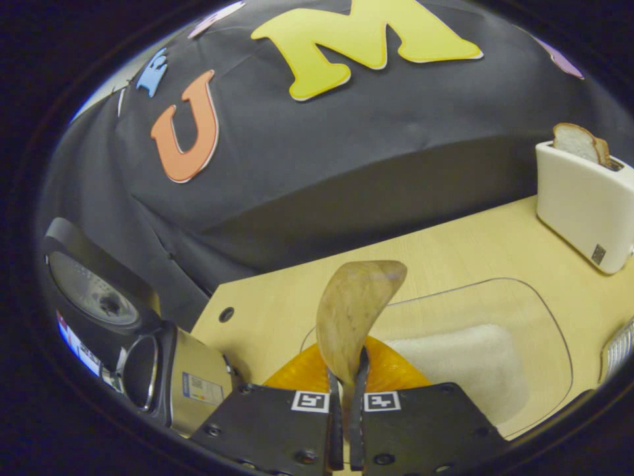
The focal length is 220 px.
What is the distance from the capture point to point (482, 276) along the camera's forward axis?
0.240 metres

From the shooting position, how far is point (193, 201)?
0.565 m

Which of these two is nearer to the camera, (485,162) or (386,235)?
(485,162)

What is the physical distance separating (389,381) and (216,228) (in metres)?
0.634

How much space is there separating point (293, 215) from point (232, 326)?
0.324m

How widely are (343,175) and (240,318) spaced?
411 millimetres

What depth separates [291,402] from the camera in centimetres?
5.8

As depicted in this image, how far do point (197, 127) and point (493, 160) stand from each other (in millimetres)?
652

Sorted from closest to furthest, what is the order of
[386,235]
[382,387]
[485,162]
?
1. [382,387]
2. [485,162]
3. [386,235]

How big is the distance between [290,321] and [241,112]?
488 millimetres

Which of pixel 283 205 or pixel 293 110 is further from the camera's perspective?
pixel 283 205

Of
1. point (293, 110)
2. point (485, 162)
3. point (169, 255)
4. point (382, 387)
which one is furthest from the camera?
point (169, 255)

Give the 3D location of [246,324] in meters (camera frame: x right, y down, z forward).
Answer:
(-0.159, 0.204, 0.418)

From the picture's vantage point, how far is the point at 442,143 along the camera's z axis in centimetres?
28.6

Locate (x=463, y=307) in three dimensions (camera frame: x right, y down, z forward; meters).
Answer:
(0.185, 0.097, 0.218)

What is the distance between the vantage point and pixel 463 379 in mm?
129

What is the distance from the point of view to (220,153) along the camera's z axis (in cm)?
44.7

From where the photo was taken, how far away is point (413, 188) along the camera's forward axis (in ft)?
1.213

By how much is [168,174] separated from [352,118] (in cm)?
57.1

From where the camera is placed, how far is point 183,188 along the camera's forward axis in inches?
21.72

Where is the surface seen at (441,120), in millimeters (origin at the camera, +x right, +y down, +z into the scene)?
(189, -224, 262)

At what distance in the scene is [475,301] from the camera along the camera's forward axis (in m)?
0.212
